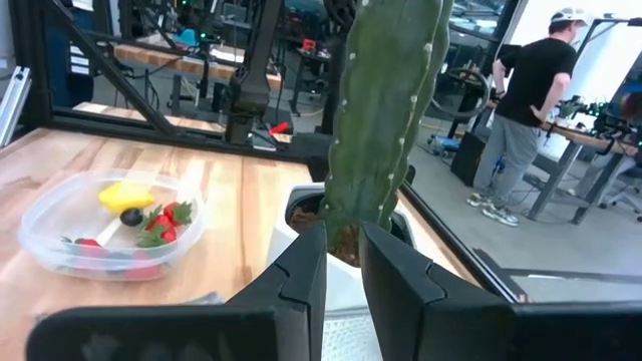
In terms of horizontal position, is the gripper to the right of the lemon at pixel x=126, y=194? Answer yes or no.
yes
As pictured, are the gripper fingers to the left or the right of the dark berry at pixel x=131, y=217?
right
